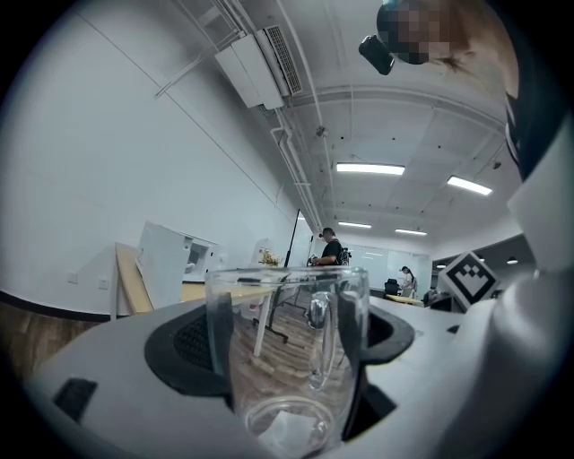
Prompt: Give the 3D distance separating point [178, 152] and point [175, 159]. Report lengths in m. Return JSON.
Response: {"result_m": 0.08}

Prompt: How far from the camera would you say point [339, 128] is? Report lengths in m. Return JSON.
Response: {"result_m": 2.20}

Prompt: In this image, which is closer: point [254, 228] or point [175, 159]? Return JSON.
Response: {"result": "point [175, 159]"}

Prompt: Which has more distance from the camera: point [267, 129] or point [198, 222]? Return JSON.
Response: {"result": "point [267, 129]"}

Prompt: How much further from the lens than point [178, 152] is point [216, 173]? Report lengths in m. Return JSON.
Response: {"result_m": 0.49}

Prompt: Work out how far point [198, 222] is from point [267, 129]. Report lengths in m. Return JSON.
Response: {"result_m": 2.13}

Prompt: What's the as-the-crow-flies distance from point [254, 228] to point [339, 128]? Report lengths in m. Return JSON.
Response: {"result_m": 2.57}

